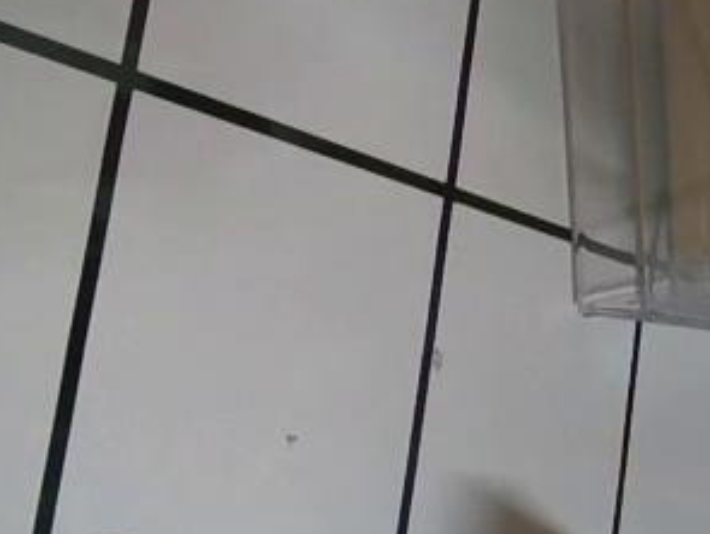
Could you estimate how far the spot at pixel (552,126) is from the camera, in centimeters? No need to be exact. 29 cm
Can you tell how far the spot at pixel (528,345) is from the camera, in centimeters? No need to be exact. 28 cm
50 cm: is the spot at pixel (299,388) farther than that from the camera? no
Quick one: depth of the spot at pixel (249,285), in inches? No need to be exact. 8 in
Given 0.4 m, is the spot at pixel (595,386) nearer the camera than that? yes
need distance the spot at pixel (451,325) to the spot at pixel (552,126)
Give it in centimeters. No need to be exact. 7 cm
